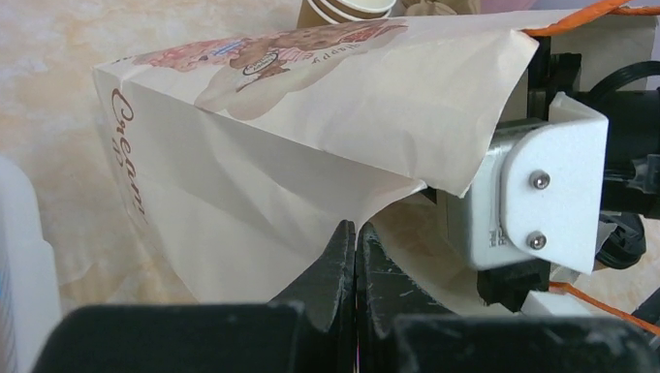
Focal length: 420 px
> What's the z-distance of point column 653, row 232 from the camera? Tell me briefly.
From where the picture was taken, point column 653, row 232 is about 57 cm away.
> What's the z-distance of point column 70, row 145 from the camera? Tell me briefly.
From where the picture was taken, point column 70, row 145 is about 35 cm away.
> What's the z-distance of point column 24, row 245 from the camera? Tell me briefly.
From where the picture was taken, point column 24, row 245 is about 21 cm away.
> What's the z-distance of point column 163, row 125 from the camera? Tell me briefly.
From where the picture was taken, point column 163, row 125 is about 21 cm away.
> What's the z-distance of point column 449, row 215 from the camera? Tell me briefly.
From where the picture was taken, point column 449, row 215 is about 13 cm away.
